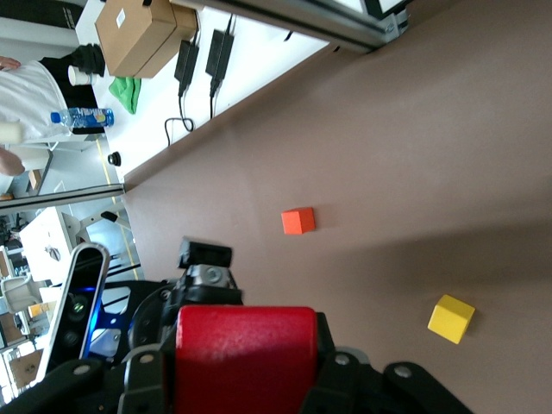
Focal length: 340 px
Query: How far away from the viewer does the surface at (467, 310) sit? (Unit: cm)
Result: 54.0
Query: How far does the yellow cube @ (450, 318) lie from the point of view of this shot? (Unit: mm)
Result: 528
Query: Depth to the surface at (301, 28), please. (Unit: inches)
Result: 17.0
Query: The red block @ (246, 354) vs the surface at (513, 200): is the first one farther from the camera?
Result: No
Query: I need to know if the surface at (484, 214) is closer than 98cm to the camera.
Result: Yes
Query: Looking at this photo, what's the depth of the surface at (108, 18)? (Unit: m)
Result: 0.916
